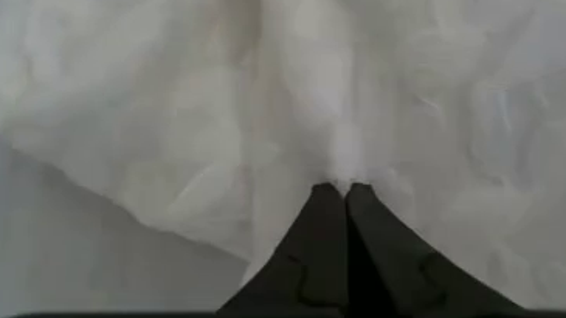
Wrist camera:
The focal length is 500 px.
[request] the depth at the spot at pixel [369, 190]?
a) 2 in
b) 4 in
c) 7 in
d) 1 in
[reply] b
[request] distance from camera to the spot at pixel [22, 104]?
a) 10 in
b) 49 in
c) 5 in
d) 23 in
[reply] c
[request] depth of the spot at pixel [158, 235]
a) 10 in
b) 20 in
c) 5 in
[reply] c
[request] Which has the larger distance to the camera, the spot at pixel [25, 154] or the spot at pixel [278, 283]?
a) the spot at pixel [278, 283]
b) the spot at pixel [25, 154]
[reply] b
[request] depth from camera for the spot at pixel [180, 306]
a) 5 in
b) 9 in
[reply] a
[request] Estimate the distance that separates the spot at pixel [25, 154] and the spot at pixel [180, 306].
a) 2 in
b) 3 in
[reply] a
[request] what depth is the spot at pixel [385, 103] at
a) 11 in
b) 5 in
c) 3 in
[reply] b
